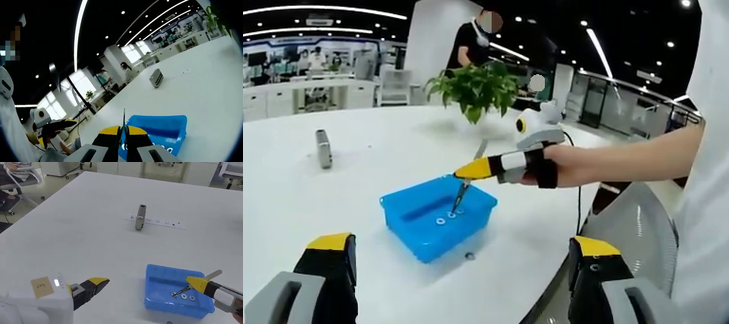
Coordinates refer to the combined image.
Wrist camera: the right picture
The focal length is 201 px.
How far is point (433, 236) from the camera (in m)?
0.296
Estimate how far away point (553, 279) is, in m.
0.233
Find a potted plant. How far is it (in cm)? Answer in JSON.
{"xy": [477, 88], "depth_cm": 72.7}
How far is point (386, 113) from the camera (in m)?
1.009
